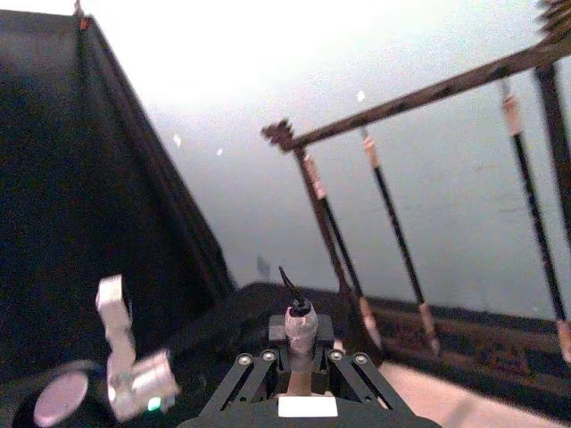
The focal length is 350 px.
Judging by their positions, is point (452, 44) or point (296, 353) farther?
point (452, 44)

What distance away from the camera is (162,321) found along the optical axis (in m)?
1.01

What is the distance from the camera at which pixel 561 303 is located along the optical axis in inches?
10.59

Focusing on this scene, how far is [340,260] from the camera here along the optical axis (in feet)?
1.48

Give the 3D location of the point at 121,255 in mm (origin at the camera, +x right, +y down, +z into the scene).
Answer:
(-443, 113, 958)

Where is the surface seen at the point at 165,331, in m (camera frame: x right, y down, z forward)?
(-0.342, 0.339, 1.014)

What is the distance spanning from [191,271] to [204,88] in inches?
21.87

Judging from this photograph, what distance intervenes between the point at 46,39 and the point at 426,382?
1.13 m

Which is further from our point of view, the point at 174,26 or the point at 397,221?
the point at 174,26

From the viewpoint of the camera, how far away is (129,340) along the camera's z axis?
0.38 meters

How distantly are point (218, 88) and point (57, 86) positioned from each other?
0.48 meters

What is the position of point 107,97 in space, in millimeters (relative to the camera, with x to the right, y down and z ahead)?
(-493, -328, 977)

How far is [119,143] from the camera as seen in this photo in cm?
98.4

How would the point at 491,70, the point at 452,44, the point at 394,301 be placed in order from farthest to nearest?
the point at 394,301 > the point at 452,44 > the point at 491,70

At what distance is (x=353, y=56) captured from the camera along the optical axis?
0.49m

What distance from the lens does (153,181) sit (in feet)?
3.36

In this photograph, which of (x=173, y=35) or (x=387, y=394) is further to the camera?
(x=173, y=35)

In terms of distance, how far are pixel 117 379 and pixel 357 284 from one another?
30.0 cm

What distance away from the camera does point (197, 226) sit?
3.486ft

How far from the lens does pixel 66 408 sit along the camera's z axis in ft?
1.25

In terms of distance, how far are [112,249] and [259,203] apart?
1.437ft

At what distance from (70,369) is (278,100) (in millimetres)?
513

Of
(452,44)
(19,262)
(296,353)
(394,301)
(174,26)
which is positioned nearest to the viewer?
(296,353)
